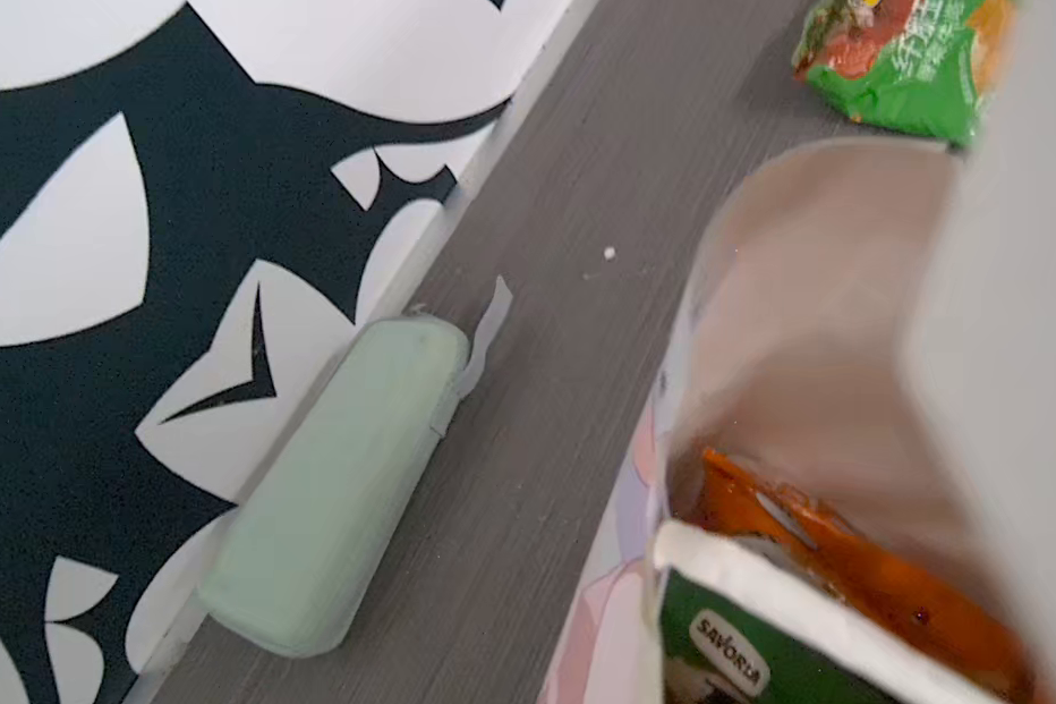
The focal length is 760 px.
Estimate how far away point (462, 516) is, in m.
0.40
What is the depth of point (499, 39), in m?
0.53
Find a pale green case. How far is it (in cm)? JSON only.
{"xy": [324, 508], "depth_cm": 37.7}
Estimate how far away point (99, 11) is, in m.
0.32
